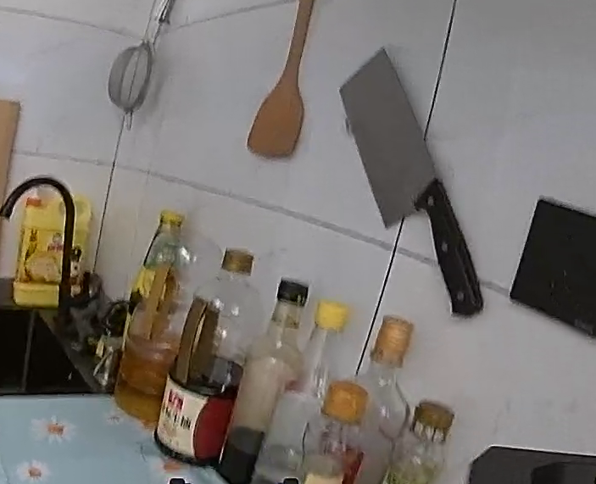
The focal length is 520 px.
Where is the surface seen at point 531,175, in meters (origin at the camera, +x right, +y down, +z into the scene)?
(0.198, -0.065, 0.415)

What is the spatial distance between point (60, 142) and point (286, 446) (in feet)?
2.750

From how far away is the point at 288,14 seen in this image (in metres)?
0.699

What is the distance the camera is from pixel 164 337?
25.69 inches

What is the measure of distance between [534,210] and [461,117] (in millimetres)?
121

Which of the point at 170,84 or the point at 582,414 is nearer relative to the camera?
the point at 582,414

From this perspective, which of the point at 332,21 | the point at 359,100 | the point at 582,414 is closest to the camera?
the point at 582,414

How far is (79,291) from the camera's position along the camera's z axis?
99.6cm

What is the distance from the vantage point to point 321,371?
50.5 centimetres

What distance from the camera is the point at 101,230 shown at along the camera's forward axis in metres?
1.121

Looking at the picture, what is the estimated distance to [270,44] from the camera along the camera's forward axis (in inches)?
28.37

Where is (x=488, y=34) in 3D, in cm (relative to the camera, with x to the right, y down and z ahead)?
(18.5, -20.9, 46.1)

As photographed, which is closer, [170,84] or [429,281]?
[429,281]

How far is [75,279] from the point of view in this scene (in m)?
1.020

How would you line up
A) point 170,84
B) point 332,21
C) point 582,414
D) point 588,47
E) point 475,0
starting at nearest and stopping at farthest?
point 582,414 < point 588,47 < point 475,0 < point 332,21 < point 170,84

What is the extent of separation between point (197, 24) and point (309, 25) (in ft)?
1.095

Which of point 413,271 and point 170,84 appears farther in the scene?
point 170,84

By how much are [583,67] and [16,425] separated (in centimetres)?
71.2

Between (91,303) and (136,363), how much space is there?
1.216ft

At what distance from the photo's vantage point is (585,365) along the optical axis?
0.355m

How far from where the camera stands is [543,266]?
39.2 centimetres

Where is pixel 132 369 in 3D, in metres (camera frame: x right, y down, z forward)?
(-0.221, 0.167, 0.661)

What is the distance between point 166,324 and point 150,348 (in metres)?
0.039
